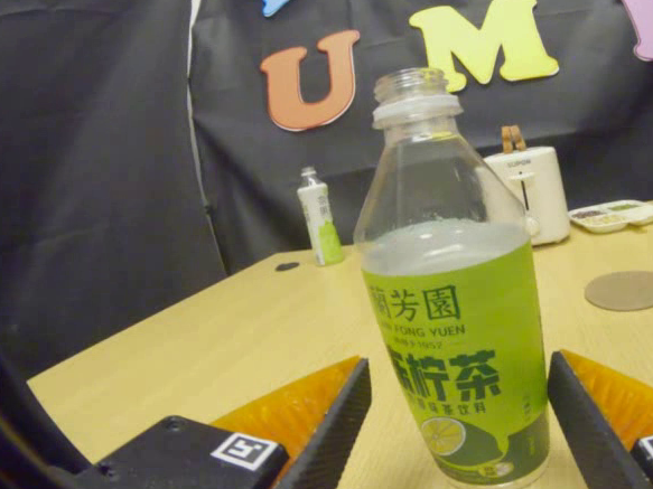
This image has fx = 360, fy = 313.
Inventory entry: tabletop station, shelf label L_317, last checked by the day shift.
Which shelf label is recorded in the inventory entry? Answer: The recorded shelf label is L_317.
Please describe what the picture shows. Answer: The picture shows a clear bottle with a green label between two gripper jaws on a light wooden table, with another bottle, a white toaster and a shallow tray farther back, in front of a black backdrop decorated with colourful letters.
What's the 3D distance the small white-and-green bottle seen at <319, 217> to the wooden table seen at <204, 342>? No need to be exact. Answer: 38 cm
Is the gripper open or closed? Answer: The gripper is open.
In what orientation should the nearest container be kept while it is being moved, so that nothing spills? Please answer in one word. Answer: Upright
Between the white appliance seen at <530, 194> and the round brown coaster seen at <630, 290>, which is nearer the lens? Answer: The round brown coaster
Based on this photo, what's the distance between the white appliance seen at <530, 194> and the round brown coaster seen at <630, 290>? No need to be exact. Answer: 24 cm
